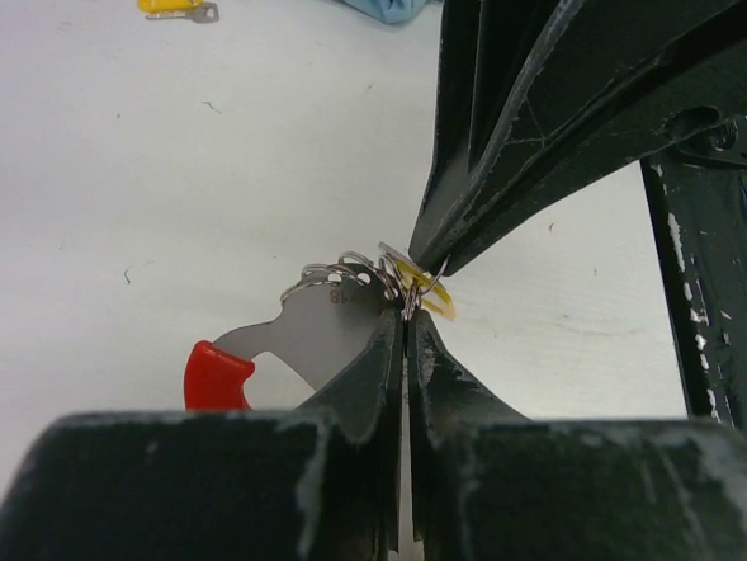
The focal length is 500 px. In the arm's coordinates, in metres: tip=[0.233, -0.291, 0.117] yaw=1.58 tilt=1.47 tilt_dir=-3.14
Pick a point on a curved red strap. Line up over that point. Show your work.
Curved red strap: pixel (216, 376)
Going straight down, the gripper lands at: (390, 419)
Gap right in the picture ~ -0.059 m
Gap up in the picture ~ -0.012 m, after correcting for the viewing angle (in raw pixels, the point is above the landing spot)
Picture right, in the arm's axes = (cos(yaw), sin(yaw)) = (cos(1.58), sin(1.58)) = (-0.009, 1.000)
Picture up, in the arm's axes = (-sin(yaw), cos(yaw)) = (-1.000, -0.009)
Move = gap right * picture right + gap up * picture up = -0.059 * (-0.009, 1.000) + (-0.012) * (-1.000, -0.009) = (0.013, -0.059) m
New position = tip + move = (0.233, -0.291) + (0.013, -0.059) = (0.246, -0.350) m
Distance to move = sqrt(0.013**2 + (-0.059)**2) = 0.060 m
Lined up before the move (within 0.02 m)? 0.060 >= 0.02, so no
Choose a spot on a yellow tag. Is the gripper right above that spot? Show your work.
Yellow tag: pixel (165, 1)
Going straight down, the gripper lands at: (390, 419)
Gap right in the picture ~ -0.185 m
Gap up in the picture ~ 0.314 m
Picture right, in the arm's axes = (cos(yaw), sin(yaw)) = (cos(1.58), sin(1.58)) = (-0.009, 1.000)
Picture up, in the arm's axes = (-sin(yaw), cos(yaw)) = (-1.000, -0.009)
Move = gap right * picture right + gap up * picture up = -0.185 * (-0.009, 1.000) + 0.314 * (-1.000, -0.009) = (-0.312, -0.188) m
New position = tip + move = (0.233, -0.291) + (-0.312, -0.188) = (-0.079, -0.479) m
Distance to move = sqrt((-0.312)**2 + (-0.188)**2) = 0.364 m
Lined up (within 0.02 m)? 0.364 >= 0.02, so no
